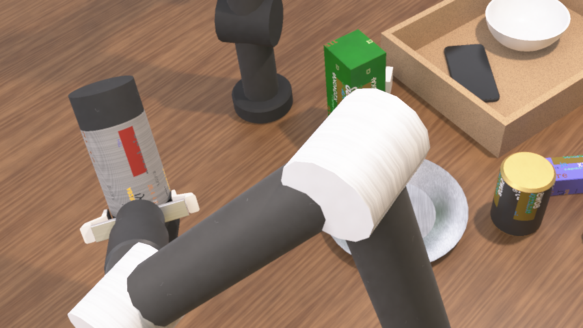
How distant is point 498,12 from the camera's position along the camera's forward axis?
1268 millimetres

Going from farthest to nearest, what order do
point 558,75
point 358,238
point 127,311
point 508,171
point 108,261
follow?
point 558,75 > point 508,171 > point 108,261 > point 127,311 > point 358,238

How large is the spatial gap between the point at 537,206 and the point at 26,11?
1152mm

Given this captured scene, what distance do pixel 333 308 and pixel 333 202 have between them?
1.626 feet

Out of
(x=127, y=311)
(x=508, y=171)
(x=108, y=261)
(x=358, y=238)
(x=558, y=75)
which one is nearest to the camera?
(x=358, y=238)

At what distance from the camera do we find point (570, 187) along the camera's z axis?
999 mm

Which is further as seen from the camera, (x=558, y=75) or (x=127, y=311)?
(x=558, y=75)

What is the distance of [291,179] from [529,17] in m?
0.972

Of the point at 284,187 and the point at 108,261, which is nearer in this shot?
the point at 284,187

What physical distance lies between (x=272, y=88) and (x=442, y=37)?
37.0cm

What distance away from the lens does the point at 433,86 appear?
113.0cm

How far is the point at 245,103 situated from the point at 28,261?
43.6 centimetres

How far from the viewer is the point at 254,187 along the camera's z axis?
1.662 feet

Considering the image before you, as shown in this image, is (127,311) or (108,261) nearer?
(127,311)

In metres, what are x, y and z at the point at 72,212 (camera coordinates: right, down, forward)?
(-0.355, 0.079, 1.073)

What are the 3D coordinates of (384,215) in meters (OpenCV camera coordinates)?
(0.067, 0.037, 0.477)

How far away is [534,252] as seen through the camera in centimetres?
94.9

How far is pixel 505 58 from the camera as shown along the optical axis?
1.223m

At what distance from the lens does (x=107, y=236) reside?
0.756 metres

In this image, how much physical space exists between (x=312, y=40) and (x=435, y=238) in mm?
521

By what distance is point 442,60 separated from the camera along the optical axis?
1234 mm

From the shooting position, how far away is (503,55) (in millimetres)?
1229

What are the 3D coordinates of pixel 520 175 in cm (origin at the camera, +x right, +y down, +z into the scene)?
(31.3, 1.6, 90.4)
